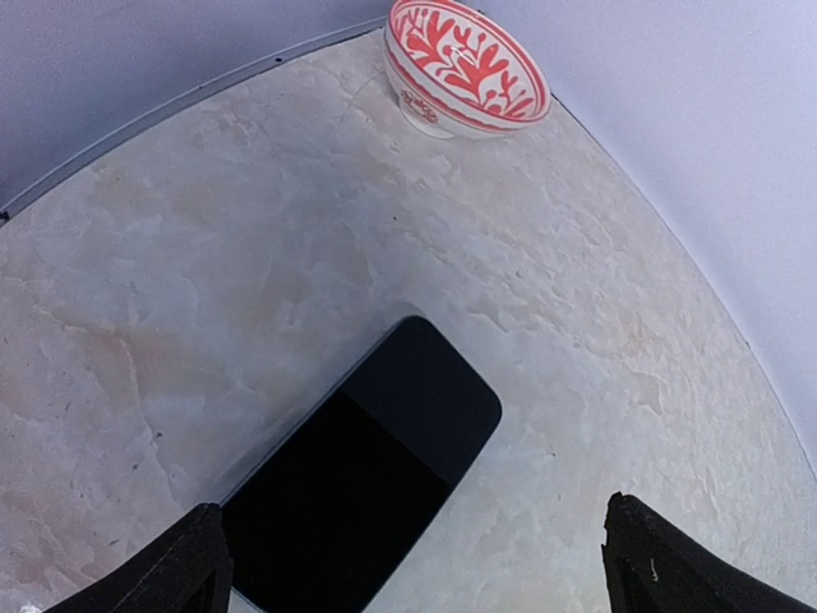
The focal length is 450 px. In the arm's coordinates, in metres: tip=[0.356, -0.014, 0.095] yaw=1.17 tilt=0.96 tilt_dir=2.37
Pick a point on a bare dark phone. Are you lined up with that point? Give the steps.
Bare dark phone: pixel (364, 479)
Going straight down, the gripper lands at: (319, 514)
Offset right in the image ≈ 0.019 m
Offset up in the image ≈ 0.014 m
Image right, in the arm's axes = (cos(yaw), sin(yaw)) = (cos(1.17), sin(1.17)) = (0.390, 0.921)
Image up, in the arm's axes = (-sin(yaw), cos(yaw)) = (-0.921, 0.390)
Move = offset right × image right + offset up × image up = 0.019 × (0.390, 0.921) + 0.014 × (-0.921, 0.390) = (-0.005, 0.023) m
Target = tip + move = (0.356, -0.014) + (-0.005, 0.023) = (0.351, 0.009) m
Distance to move = √((-0.005)² + 0.023²) = 0.024 m
Lined up (within 0.02 m)? 0.024 ≥ 0.02, so no
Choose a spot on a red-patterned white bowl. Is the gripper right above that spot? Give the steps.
Red-patterned white bowl: pixel (466, 64)
Going straight down, the gripper lands at: (319, 514)
Offset right in the image ≈ 0.077 m
Offset up in the image ≈ 0.278 m
Image right, in the arm's axes = (cos(yaw), sin(yaw)) = (cos(1.17), sin(1.17)) = (0.390, 0.921)
Image up, in the arm's axes = (-sin(yaw), cos(yaw)) = (-0.921, 0.390)
Move = offset right × image right + offset up × image up = 0.077 × (0.390, 0.921) + 0.278 × (-0.921, 0.390) = (-0.226, 0.179) m
Target = tip + move = (0.356, -0.014) + (-0.226, 0.179) = (0.130, 0.165) m
Distance to move = √((-0.226)² + 0.179²) = 0.288 m
Lined up (within 0.02 m)? 0.288 ≥ 0.02, so no
